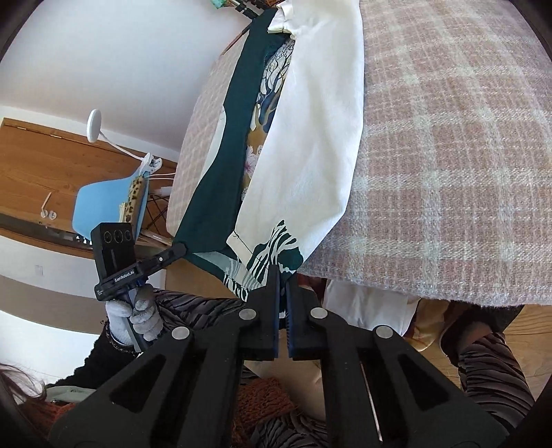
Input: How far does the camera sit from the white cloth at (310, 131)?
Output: About 0.154 meters from the camera.
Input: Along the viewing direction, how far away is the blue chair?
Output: Approximately 0.822 meters.
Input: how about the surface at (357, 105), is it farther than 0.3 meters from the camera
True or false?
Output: False.
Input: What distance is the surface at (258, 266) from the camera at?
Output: Roughly 0.146 meters from the viewpoint.
